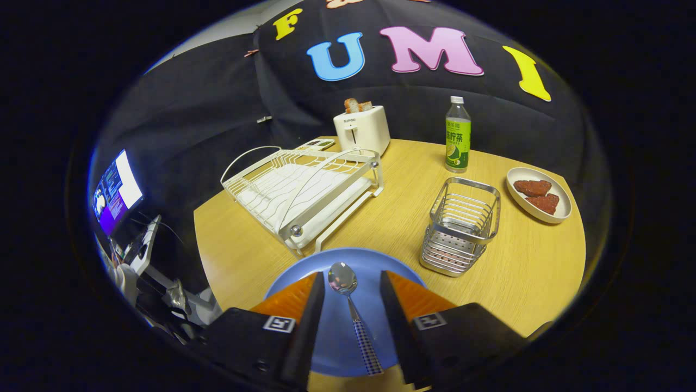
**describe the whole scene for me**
A fisheye camera looks past two gripper fingers at a light wooden table holding kitchen items, including a dish rack, a toaster, a bottle, a wire basket, a plate and a bowl. Black fabric hangs behind the table with large colorful letters on it. A lit screen and some equipment are off to the left.

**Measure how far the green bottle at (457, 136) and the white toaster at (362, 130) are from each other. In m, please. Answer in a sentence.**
The distance separating the green bottle at (457, 136) and the white toaster at (362, 130) is roughly 0.25 metres.

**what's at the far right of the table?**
a white dish with reddish-brown pieces

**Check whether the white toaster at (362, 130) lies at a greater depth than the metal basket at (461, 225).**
yes

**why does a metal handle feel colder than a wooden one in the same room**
Metal conducts heat away from your hand faster than wood does, even though both are at the same temperature.

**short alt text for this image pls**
Fisheye gripper view of kitchen items on a table

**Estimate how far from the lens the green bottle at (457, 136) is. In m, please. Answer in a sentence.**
In this image, the depth of the green bottle at (457, 136) is roughly 0.33 metres.

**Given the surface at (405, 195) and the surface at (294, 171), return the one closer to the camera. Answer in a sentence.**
Out of the surface at (405, 195) and the surface at (294, 171), closest to the camera is the surface at (405, 195).

